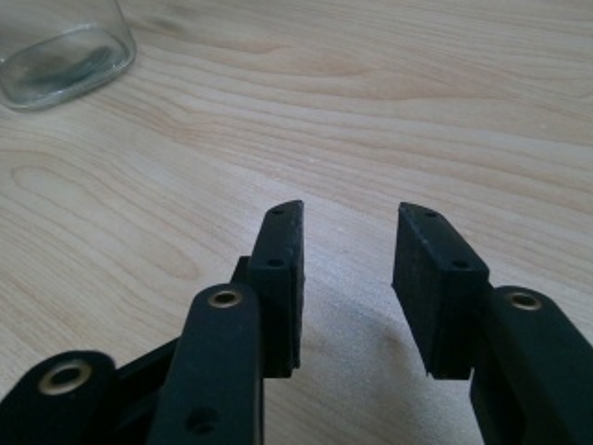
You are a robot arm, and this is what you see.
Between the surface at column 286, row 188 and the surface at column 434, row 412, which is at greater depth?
The surface at column 286, row 188
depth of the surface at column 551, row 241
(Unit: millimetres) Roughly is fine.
137 mm
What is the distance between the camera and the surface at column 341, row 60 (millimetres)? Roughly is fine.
210 mm
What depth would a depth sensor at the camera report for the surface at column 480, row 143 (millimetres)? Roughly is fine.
167 mm
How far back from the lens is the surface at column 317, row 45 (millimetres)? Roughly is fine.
221 mm
